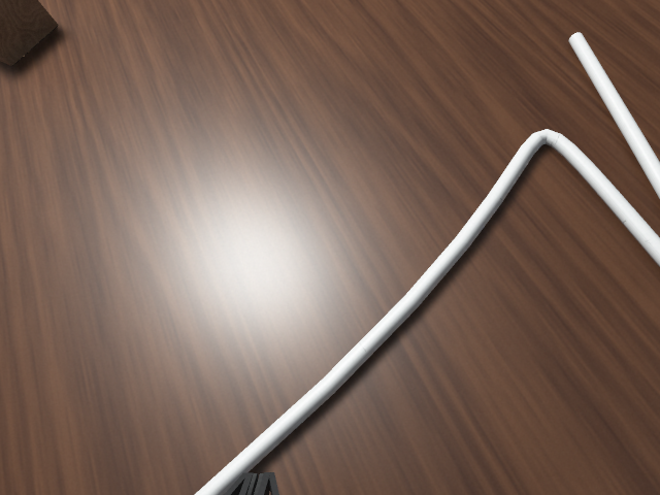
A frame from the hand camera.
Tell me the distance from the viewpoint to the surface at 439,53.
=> Approx. 24 cm
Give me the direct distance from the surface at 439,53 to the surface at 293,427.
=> Approx. 20 cm
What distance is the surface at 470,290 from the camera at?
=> Approx. 18 cm
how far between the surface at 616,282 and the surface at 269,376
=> Approx. 14 cm
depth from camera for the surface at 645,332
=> Approx. 16 cm
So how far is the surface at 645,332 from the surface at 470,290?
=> Approx. 6 cm
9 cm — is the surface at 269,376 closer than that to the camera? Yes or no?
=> No
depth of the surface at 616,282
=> Approx. 17 cm
